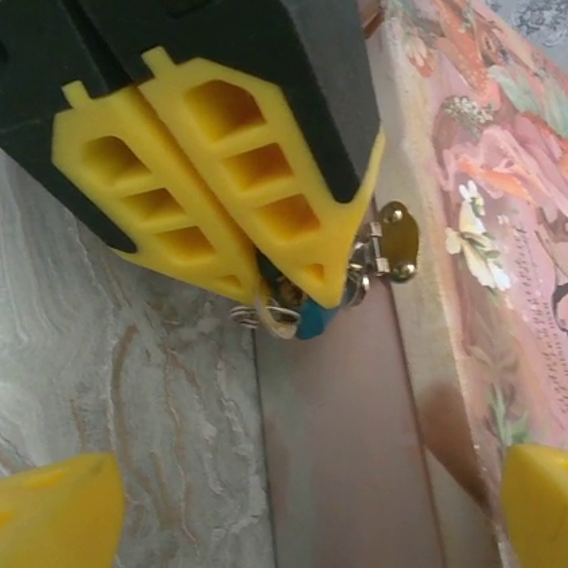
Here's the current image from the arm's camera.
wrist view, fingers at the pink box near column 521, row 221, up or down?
Up, as the camera sees it.
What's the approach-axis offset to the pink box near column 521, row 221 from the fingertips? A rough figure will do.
About 10 cm.
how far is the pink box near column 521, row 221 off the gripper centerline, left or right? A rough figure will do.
For the pink box near column 521, row 221: 7 cm to the right.
